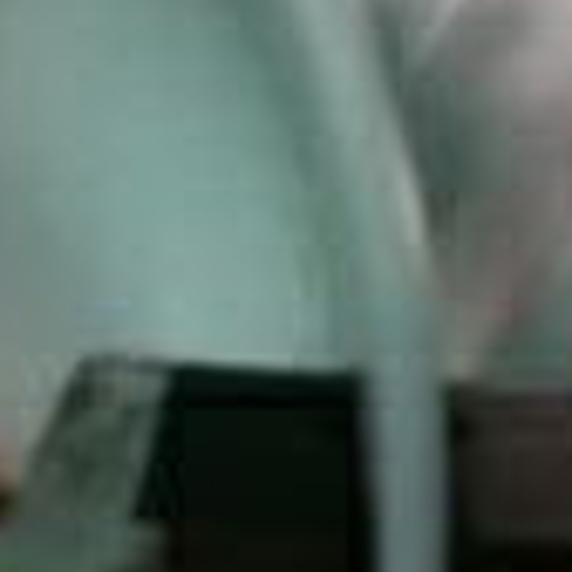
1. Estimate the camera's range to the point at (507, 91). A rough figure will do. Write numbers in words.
Nine centimetres.
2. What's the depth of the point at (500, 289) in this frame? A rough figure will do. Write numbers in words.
Nine centimetres.
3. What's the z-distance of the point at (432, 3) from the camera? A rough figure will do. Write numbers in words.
Nine centimetres.
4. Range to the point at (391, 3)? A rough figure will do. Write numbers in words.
Nine centimetres.
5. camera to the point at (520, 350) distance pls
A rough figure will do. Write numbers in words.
Nine centimetres.
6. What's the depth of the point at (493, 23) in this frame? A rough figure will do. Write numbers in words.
Eight centimetres.
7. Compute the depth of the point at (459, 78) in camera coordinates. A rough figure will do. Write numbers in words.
Nine centimetres.
